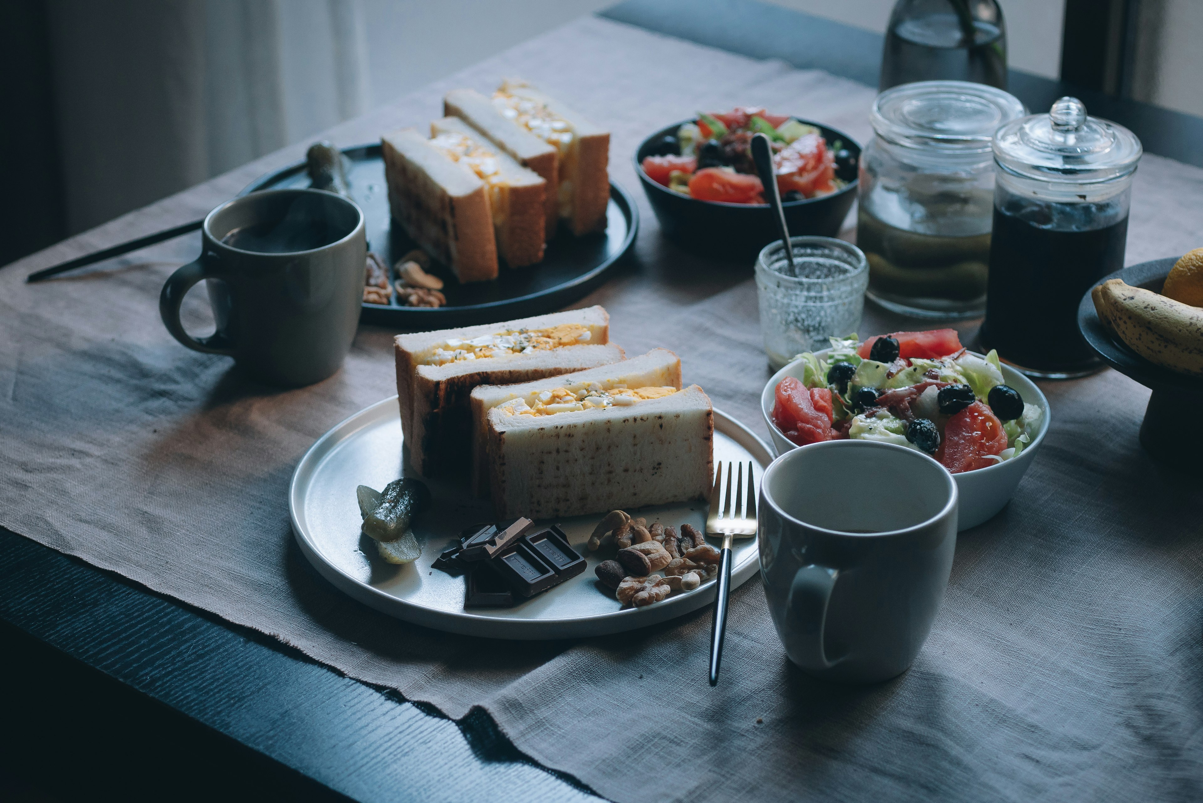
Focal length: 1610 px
**What is the length of the egg sandwich at x=594, y=441 at its widest or tallest, whichever is longer? Roughly is fine. Don't use digits.**
Twelve centimetres.

**Which has more distance from the camera: the egg sandwich at x=594, y=441 or the dark serving plate at x=478, y=299?**
The dark serving plate.

**Find the distance between the white bowl at x=967, y=482 and the camera. Roughly is fine. Don't use digits.**
Seventy-seven centimetres.

**how wide would u say the gray ceramic mug at x=856, y=554 is
Roughly is fine. Don't use digits.**
Eight centimetres.

**Tell which is farther away: the gray ceramic mug at x=856, y=554 or the white round plate at x=458, y=512.**
The white round plate.

**real length of the white bowl at x=967, y=482? Roughly is fine. Don't use digits.**
Thirteen centimetres.

**Estimate the actual length of the white round plate at x=458, y=512. Roughly is fine. Don't use digits.**
Twenty-three centimetres.

